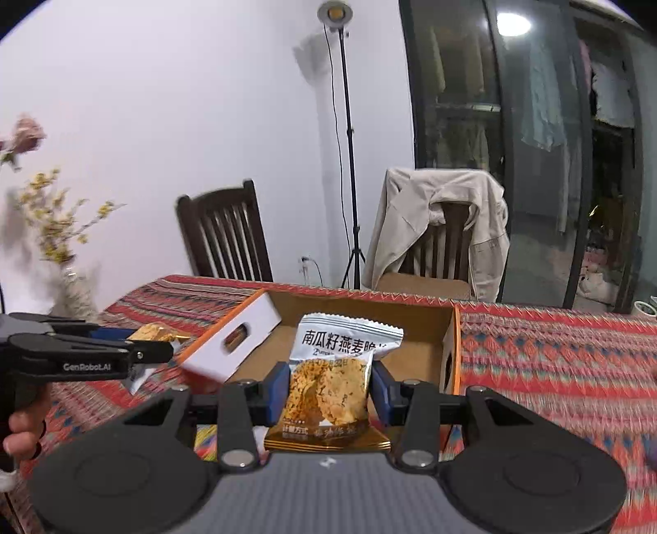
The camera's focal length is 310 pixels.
Can you estimate how far the vase near [78, 287] is from the spot at [251, 201]? Answer: 0.802 m
The spot at [548, 377] — depth? Answer: 0.338 m
From where this photo was taken, how far away is the vase near [78, 287]? Answer: 0.467 m
Under 2 m from the camera, the spot at [251, 201]? Reply YES or NO. Answer: YES
So how far away from us is the spot at [543, 170] in this picture? Answer: 1.710 m
Say the depth of the spot at [415, 199]. Answer: 1.108 m
the depth at the spot at [423, 58]? Answer: 1.470 m
The spot at [270, 344] vs the spot at [411, 182]: is the first one farther from the camera? Reply YES or NO. Answer: NO
